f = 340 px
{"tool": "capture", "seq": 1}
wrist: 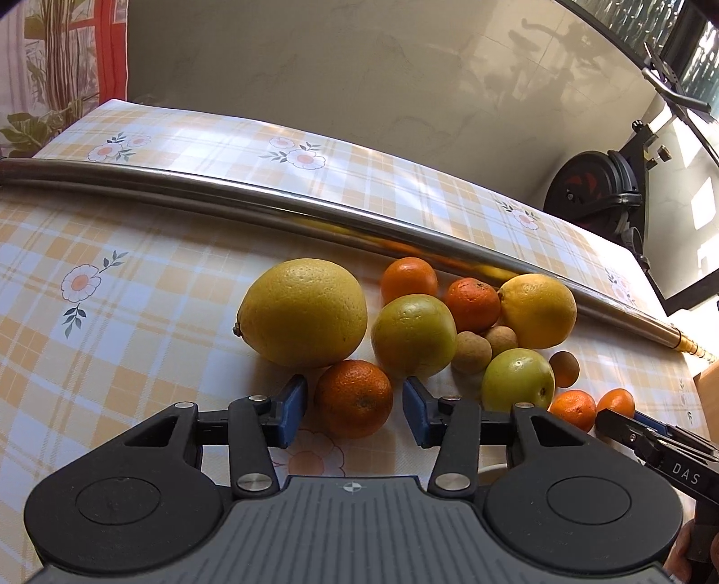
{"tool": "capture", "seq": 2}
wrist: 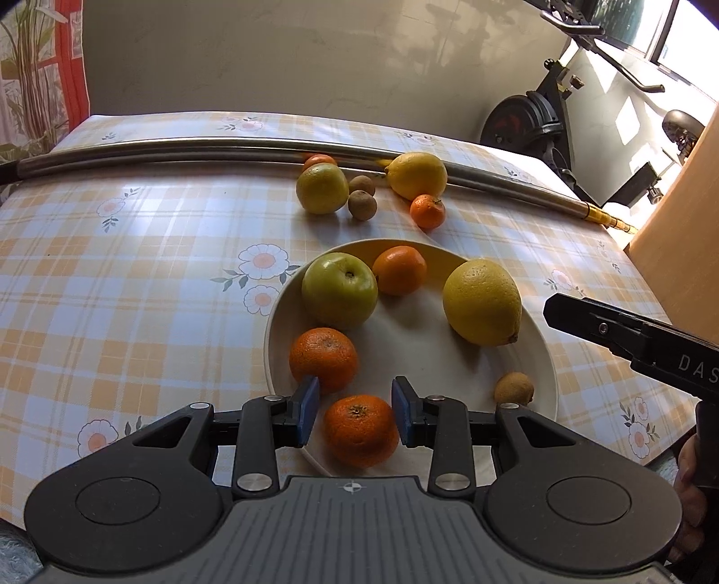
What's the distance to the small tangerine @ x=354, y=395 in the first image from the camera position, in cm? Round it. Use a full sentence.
From the lens, the small tangerine @ x=354, y=395 in the first image is about 15 centimetres away.
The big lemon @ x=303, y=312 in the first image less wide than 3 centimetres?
no
